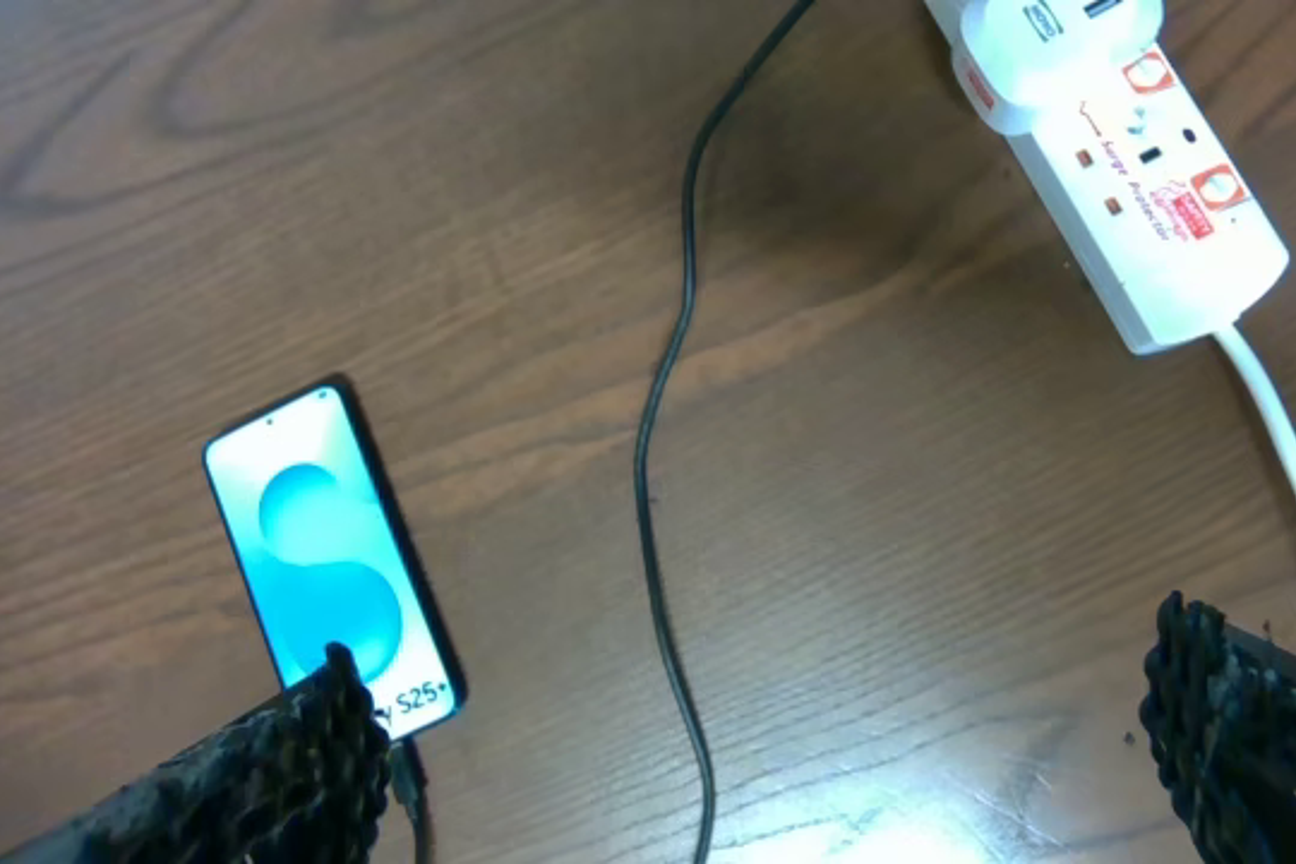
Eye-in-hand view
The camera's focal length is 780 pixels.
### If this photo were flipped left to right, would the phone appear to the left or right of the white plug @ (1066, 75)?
right

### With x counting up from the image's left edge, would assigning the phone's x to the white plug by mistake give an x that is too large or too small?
too small

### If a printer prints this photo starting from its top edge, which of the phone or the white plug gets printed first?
the white plug

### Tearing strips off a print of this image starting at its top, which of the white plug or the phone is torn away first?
the white plug

